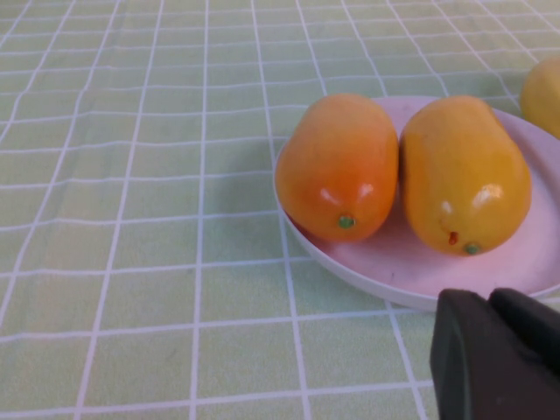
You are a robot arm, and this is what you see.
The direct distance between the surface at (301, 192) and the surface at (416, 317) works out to 0.083 m.
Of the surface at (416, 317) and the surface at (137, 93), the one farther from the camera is the surface at (137, 93).
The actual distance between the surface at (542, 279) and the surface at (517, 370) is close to 0.224 m.
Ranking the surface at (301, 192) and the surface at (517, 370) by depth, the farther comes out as the surface at (301, 192).
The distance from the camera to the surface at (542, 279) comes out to 0.275 m.
